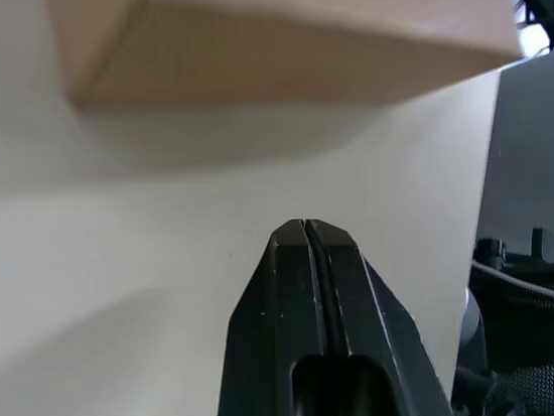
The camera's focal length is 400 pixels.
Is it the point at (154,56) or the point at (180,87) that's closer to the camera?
The point at (154,56) is nearer the lens.
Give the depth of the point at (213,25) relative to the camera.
Looks like 3.0 inches.
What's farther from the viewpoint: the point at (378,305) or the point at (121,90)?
It's the point at (121,90).
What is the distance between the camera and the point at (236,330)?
Maybe 2.5 inches.
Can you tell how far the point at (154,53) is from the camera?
About 3.3 inches from the camera.
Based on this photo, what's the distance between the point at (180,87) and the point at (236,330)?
roughly 2.7 inches
